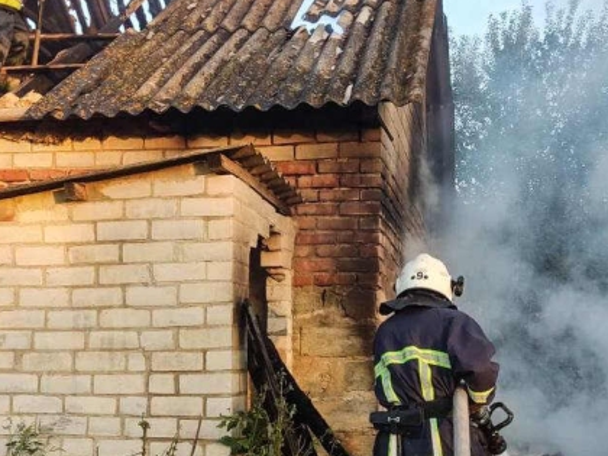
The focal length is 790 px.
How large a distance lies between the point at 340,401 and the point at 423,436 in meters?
1.78

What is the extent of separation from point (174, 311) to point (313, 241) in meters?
1.49

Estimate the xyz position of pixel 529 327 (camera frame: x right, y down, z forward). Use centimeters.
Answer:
(273, 121, 940)

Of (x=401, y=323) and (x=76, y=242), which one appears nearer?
(x=401, y=323)

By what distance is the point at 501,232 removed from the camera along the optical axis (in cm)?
1156

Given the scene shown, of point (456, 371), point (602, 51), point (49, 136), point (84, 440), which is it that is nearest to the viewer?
point (456, 371)

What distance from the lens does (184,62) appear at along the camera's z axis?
21.4ft

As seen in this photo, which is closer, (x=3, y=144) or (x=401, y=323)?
(x=401, y=323)

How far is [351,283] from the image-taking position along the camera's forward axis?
585 centimetres

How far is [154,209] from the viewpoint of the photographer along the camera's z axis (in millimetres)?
4928

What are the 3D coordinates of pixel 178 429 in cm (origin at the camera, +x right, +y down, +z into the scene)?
(-74, 120, 464)

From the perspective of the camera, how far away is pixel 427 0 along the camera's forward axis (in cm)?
703

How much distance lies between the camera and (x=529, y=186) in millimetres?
14372

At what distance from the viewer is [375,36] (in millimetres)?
6503

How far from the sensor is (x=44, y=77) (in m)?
7.33

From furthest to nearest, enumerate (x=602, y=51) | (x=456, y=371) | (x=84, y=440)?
(x=602, y=51) → (x=84, y=440) → (x=456, y=371)

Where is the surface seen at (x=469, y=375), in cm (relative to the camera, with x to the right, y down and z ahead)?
(84, 75, 392)

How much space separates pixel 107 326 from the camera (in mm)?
4884

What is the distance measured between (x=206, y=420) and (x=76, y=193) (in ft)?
5.35

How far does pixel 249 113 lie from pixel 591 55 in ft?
40.5

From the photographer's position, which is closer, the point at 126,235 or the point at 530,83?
the point at 126,235

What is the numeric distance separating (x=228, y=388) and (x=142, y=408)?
0.55 meters

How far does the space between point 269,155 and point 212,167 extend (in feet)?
4.26
